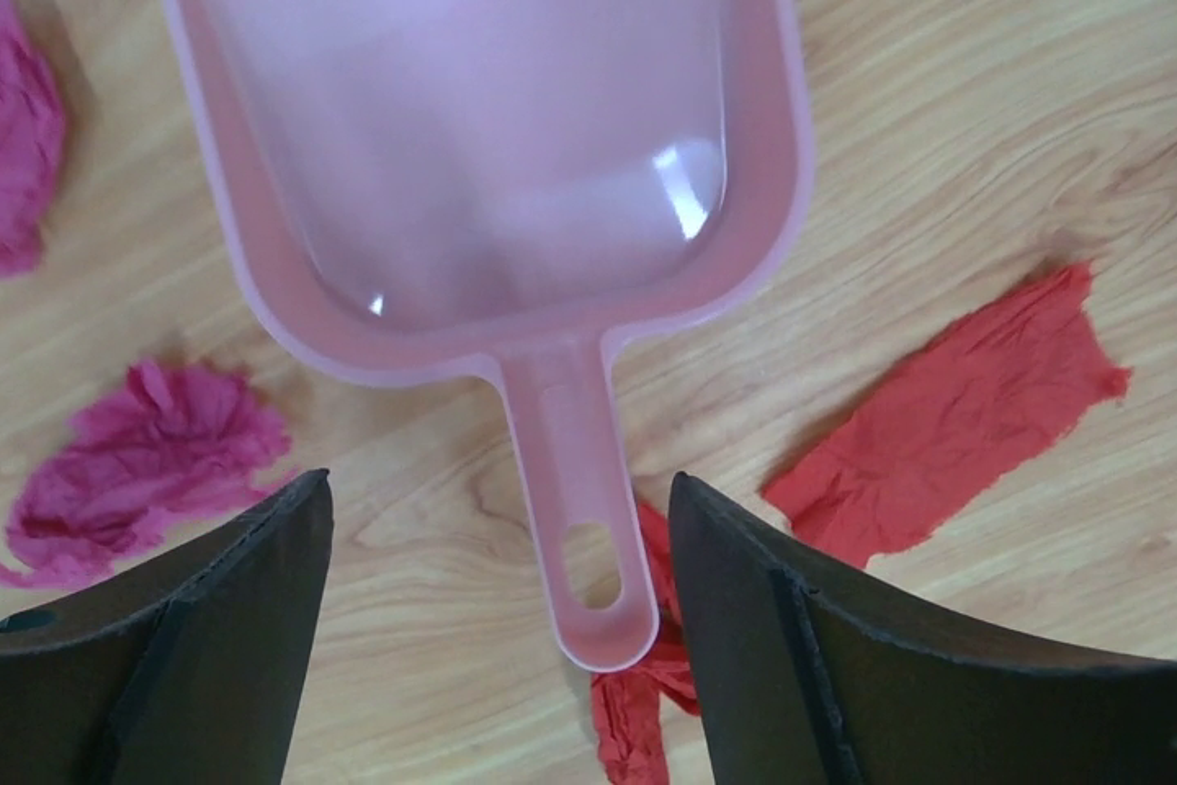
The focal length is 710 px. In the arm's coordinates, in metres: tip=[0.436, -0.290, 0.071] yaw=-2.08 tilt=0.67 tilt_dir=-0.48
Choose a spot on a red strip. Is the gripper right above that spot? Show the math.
Red strip: pixel (944, 426)
Going straight down, the gripper lands at: (501, 452)
Error right in the picture ≈ 0.126 m
Error up in the picture ≈ -0.001 m
Picture right, in the arm's axes = (cos(yaw), sin(yaw)) = (cos(-2.08), sin(-2.08)) = (-0.487, -0.873)
Picture up, in the arm's axes = (-sin(yaw), cos(yaw)) = (0.873, -0.487)
Move = error right · picture right + error up · picture up = 0.126 · (-0.487, -0.873) + (-0.001) · (0.873, -0.487) = (-0.062, -0.110) m
New position = tip + move = (0.436, -0.290) + (-0.062, -0.110) = (0.374, -0.400) m
Distance to move = √((-0.062)² + (-0.110)²) = 0.126 m
Lined up (within 0.02 m)? 0.126 ≥ 0.02, so no
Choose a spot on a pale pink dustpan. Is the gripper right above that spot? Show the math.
Pale pink dustpan: pixel (489, 164)
Going straight down, the gripper lands at: (501, 452)
Error right in the picture ≈ -0.005 m
Error up in the picture ≈ 0.068 m
Picture right, in the arm's axes = (cos(yaw), sin(yaw)) = (cos(-2.08), sin(-2.08)) = (-0.487, -0.873)
Picture up, in the arm's axes = (-sin(yaw), cos(yaw)) = (0.873, -0.487)
Move = error right · picture right + error up · picture up = -0.005 · (-0.487, -0.873) + 0.068 · (0.873, -0.487) = (0.062, -0.029) m
New position = tip + move = (0.436, -0.290) + (0.062, -0.029) = (0.498, -0.319) m
Distance to move = √(0.062² + (-0.029)²) = 0.068 m
Lined up (within 0.02 m)? 0.068 ≥ 0.02, so no
